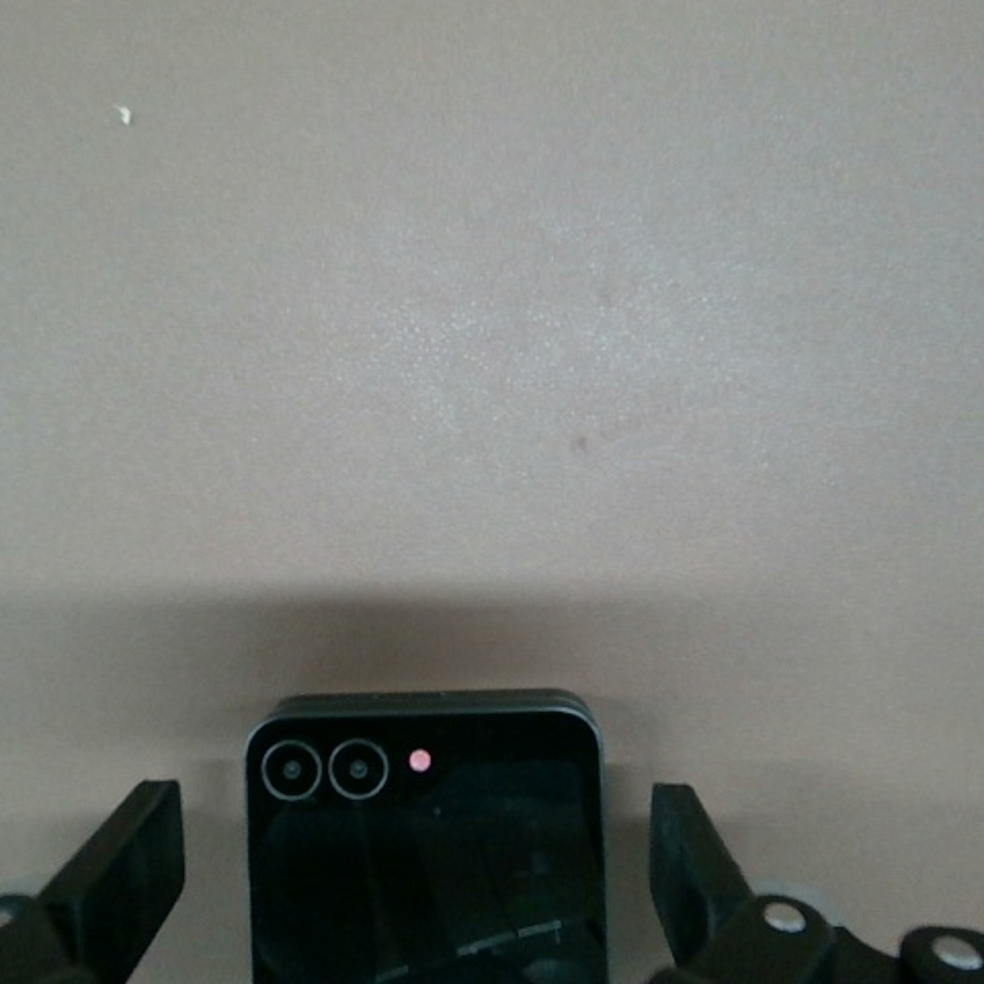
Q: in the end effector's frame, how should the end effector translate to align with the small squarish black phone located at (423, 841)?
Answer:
0.002 m to the right, 0.004 m down
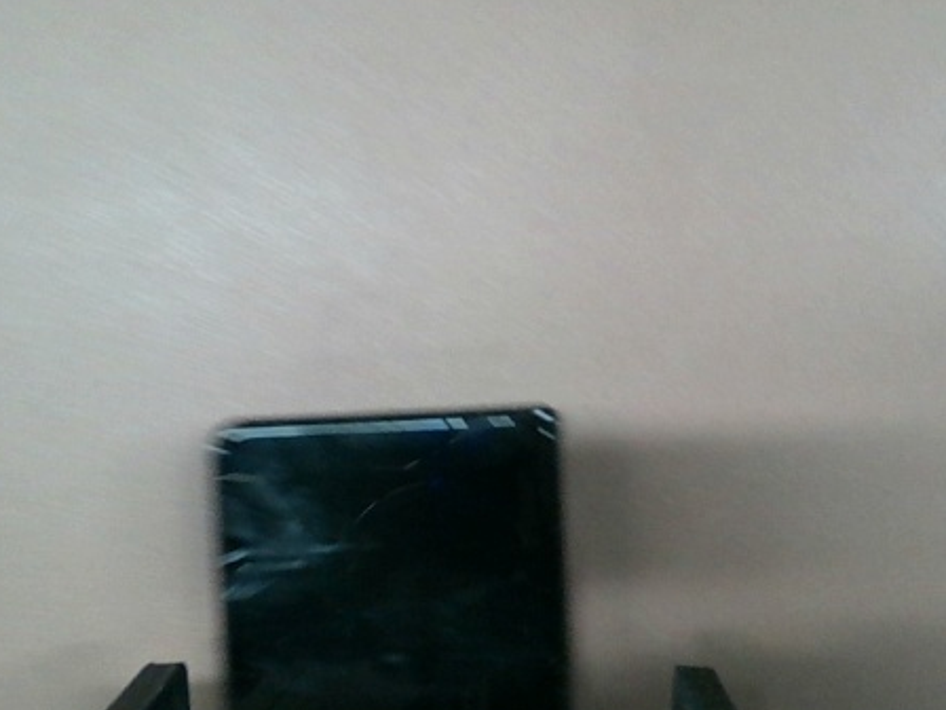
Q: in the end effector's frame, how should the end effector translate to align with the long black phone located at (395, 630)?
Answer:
0.005 m to the left, 0.021 m up
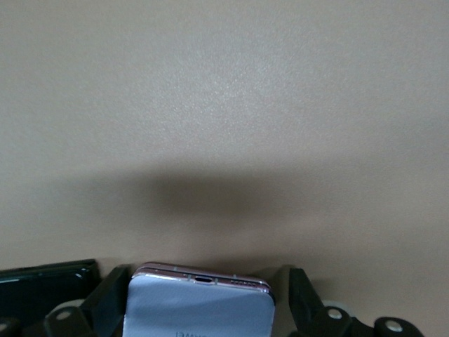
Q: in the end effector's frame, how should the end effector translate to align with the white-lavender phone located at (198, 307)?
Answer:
0.003 m to the left, 0.002 m down
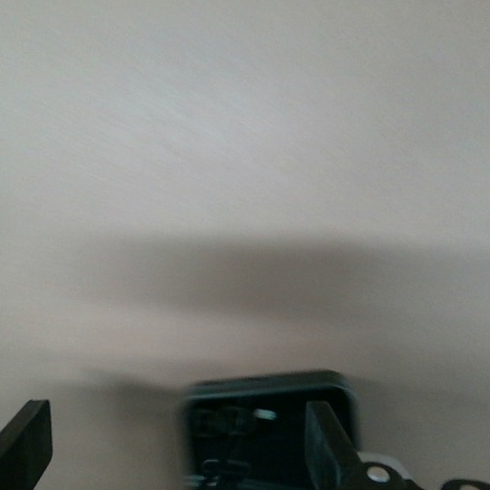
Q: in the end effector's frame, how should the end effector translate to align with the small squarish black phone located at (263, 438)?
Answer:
0.034 m to the right, 0.018 m down
